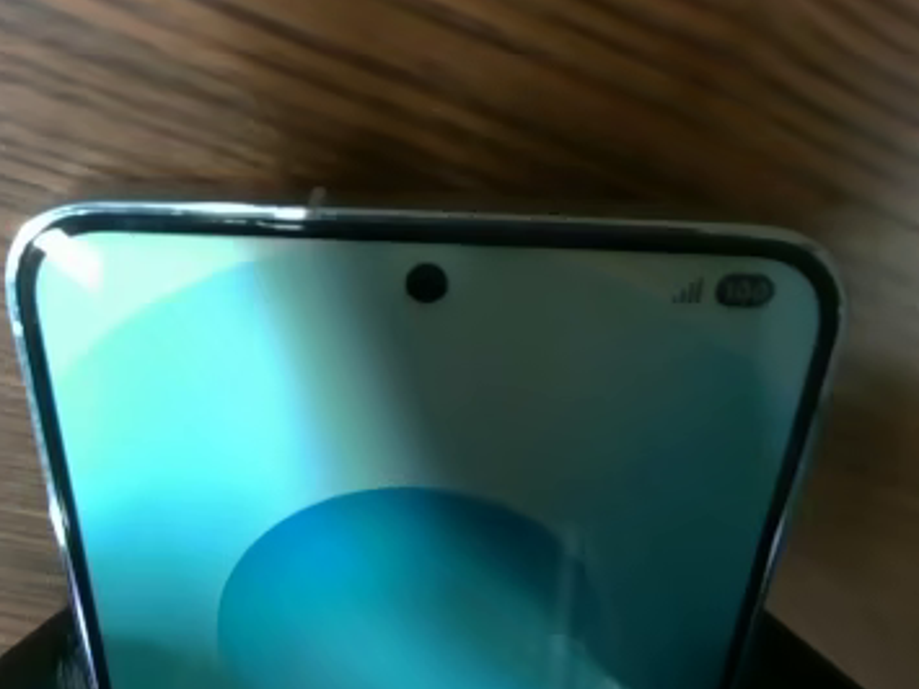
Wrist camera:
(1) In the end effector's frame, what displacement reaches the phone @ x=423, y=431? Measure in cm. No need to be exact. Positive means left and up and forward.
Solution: [0, 4, -1]
